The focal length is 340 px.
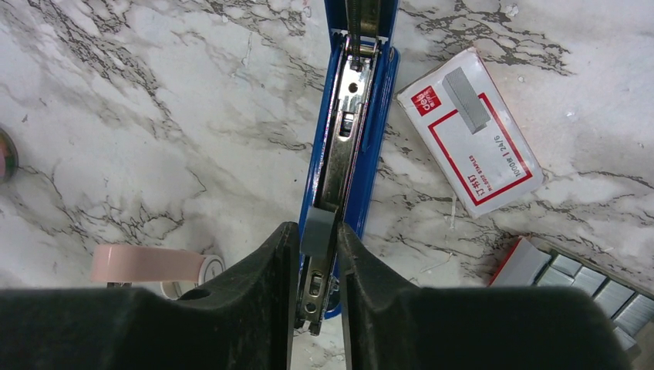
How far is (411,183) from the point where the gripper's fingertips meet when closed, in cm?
5.7

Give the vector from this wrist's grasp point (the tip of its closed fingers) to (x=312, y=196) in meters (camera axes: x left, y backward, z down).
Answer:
(0.002, -0.010, -0.014)

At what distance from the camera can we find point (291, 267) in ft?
0.416

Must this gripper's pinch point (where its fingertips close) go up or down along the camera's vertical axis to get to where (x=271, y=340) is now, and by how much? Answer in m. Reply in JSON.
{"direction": "down", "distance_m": 0.022}

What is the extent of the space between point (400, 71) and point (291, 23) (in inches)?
2.32

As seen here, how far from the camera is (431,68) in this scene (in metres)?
0.157

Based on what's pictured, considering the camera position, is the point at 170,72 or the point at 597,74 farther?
the point at 170,72

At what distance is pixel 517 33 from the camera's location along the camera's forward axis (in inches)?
5.78

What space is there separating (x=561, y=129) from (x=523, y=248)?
5.8 cm

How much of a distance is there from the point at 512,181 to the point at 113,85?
218mm

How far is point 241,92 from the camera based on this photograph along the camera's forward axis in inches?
6.99

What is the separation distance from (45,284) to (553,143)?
1.107ft

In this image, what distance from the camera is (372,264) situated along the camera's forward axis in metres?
0.094

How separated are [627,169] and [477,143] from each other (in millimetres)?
73

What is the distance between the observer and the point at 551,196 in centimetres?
16.1

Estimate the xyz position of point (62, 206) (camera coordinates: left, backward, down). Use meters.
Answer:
(0.178, -0.221, 0.013)

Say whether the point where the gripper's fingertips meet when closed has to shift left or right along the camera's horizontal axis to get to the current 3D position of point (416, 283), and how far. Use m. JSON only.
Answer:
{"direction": "right", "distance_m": 0.054}

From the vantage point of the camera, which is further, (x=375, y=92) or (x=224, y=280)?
(x=375, y=92)

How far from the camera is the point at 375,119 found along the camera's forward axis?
0.510ft

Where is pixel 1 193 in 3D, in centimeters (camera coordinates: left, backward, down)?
(22.5, -22.8, 0.4)

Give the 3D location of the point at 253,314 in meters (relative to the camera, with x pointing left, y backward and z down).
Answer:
(0.016, -0.069, 0.026)

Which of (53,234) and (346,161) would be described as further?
(53,234)

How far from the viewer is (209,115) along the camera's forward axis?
0.184 meters

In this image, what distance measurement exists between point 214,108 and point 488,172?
0.143 meters

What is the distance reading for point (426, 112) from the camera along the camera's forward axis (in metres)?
0.148

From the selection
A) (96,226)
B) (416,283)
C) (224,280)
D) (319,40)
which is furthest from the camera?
(96,226)

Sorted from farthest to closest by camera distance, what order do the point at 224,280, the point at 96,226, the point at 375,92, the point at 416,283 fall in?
the point at 96,226
the point at 416,283
the point at 375,92
the point at 224,280
